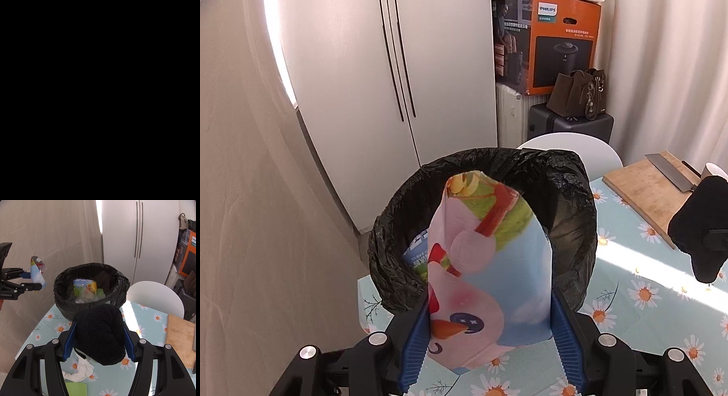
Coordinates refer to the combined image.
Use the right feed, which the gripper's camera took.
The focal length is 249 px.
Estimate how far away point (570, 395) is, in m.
0.28
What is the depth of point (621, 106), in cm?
102.4
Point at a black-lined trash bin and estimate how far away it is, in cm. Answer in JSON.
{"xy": [573, 209], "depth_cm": 29.5}
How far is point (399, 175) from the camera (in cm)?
130.8
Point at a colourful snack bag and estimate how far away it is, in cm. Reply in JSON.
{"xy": [488, 274], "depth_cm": 8.4}
